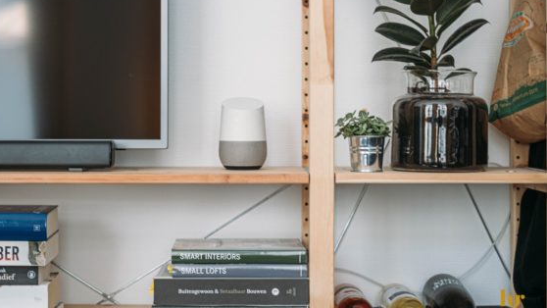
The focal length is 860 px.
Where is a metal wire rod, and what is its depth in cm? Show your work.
Location: (205, 237)
Edge pixels: (109, 294), (289, 184)
Span in pixels = √((289 − 109)² + (294 − 184)²) = 211 px
True span ≈ 47.9 cm
Depth = focal length × true span / span in pixels = 860 × 47.9 / 211 = 195.2 cm
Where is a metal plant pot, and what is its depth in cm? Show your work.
Location: (367, 153)
Edge pixels: (365, 172), (368, 135)
Span in pixels = √((368 − 365)² + (172 − 135)²) = 37 px
True span ≈ 7.2 cm
Depth = focal length × true span / span in pixels = 860 × 7.2 / 37 = 167.4 cm
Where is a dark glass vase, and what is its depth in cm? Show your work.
Location: (439, 124)
Edge pixels: (431, 171), (450, 71)
Span in pixels = √((450 − 431)² + (171 − 71)²) = 102 px
True span ≈ 20.3 cm
Depth = focal length × true span / span in pixels = 860 × 20.3 / 102 = 171.2 cm
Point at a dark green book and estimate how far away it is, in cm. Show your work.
Location: (239, 251)
Edge pixels: (172, 251), (306, 251)
Span in pixels = 306 − 172 = 134 px
True span ≈ 26.9 cm
Depth = focal length × true span / span in pixels = 860 × 26.9 / 134 = 172.6 cm
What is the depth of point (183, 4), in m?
1.96
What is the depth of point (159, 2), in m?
1.83
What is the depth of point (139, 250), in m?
1.96
